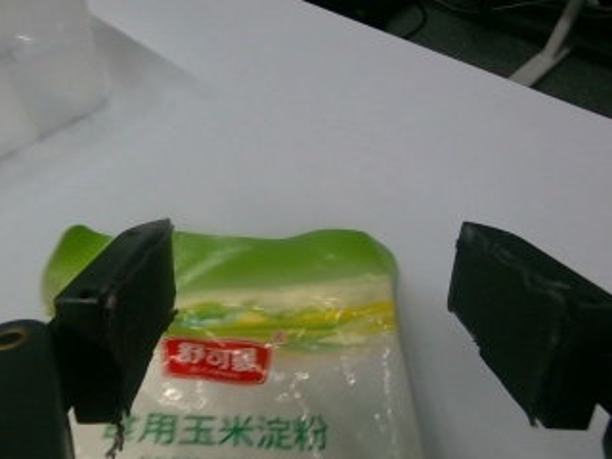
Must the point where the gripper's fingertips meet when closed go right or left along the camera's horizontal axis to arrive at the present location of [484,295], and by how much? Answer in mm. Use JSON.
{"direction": "right", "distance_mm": 38}

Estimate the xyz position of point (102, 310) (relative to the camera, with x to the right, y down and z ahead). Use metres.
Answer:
(-0.033, 0.013, 0.064)

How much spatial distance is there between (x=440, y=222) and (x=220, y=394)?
14.1 cm

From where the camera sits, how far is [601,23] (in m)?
1.61

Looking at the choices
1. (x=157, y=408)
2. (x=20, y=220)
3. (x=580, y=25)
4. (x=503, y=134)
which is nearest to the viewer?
(x=157, y=408)

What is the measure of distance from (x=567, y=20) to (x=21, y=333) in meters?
1.70

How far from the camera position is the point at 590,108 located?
133.3cm

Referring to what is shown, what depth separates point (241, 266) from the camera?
184mm

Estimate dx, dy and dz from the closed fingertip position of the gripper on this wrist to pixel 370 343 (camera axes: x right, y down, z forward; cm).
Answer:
(2.5, 3.4, 4.5)

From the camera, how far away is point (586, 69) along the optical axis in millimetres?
1455

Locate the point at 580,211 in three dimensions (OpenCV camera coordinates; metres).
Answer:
(0.144, -0.010, 0.231)

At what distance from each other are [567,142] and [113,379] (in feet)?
0.93

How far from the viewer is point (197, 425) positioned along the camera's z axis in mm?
134

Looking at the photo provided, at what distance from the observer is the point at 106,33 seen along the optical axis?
330 millimetres

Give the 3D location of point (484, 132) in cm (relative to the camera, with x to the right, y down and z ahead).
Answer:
(11.0, -6.0, 26.7)

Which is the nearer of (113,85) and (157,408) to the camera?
(157,408)

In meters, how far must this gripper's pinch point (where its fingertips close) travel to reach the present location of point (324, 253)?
0.08

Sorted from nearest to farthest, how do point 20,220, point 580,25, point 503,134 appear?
point 20,220
point 503,134
point 580,25

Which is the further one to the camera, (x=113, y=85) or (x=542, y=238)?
(x=113, y=85)

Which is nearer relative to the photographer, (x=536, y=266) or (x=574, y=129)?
(x=536, y=266)

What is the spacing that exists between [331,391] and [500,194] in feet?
0.50

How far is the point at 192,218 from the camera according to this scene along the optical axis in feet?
0.71

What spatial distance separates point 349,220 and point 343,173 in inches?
1.38

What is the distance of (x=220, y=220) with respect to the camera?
217mm

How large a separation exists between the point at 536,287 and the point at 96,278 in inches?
3.06

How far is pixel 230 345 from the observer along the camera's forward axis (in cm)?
15.7

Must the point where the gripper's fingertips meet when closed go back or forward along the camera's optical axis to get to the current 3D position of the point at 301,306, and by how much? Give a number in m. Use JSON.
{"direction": "forward", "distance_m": 0.057}
